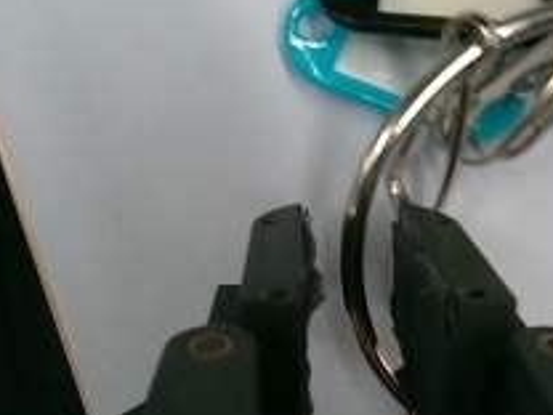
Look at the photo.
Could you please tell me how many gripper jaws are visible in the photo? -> Two gripper jaws are visible.
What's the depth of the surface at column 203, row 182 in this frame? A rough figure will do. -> 12 cm
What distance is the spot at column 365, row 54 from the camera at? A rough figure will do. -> 11 cm
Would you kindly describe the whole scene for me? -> A dark two-jawed gripper is positioned over a pale, flat surface, with part of a large metal ring between its jaws. Smaller metal rings and some colored plastic tags are gathered toward the upper right. A dark area shows past the surface's edge on the lower left.
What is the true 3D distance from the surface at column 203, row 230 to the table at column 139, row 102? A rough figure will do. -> 3 cm
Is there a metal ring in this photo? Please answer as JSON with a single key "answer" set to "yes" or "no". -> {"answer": "yes"}
